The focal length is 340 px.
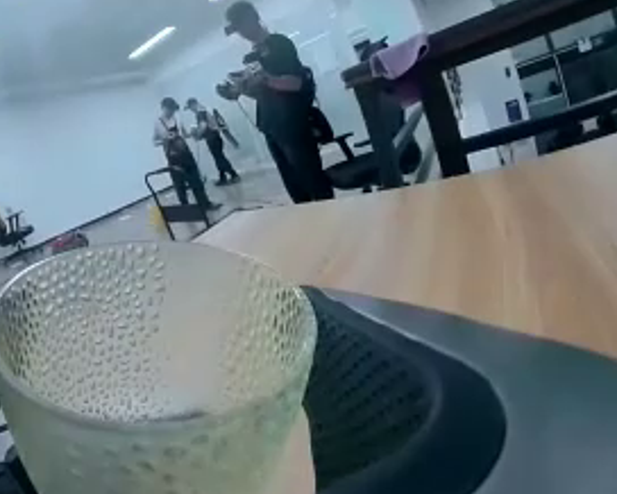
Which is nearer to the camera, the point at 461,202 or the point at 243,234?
the point at 461,202

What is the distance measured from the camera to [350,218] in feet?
2.228

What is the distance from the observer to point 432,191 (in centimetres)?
67.9

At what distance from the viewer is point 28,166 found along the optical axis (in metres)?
4.241

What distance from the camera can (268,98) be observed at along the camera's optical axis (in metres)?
2.002

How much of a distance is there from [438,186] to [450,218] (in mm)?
154

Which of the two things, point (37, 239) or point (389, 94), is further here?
point (37, 239)

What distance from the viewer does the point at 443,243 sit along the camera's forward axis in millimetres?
493

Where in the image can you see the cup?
[148,347]

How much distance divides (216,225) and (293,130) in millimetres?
1403

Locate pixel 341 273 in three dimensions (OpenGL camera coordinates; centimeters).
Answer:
(4.4, -3.5, -50.1)

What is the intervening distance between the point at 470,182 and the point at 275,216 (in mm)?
413

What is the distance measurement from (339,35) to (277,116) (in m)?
3.566

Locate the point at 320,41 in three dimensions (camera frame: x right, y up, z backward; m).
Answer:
(0.390, 3.021, -4.783)

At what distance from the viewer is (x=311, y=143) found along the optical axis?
219.3 centimetres

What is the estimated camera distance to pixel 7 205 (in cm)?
405.6

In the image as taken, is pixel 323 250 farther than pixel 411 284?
Yes

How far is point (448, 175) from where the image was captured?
816 mm
